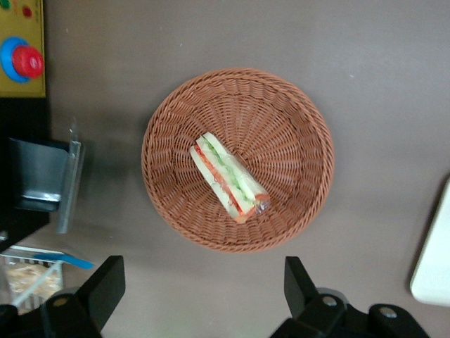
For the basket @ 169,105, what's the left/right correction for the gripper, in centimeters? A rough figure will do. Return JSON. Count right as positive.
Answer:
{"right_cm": -7}
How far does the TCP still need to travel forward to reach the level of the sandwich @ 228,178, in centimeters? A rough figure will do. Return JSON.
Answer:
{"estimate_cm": 22}
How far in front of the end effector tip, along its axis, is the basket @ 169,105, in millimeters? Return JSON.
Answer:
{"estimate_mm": 256}
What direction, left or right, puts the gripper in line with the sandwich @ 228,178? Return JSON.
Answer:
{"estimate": "right"}
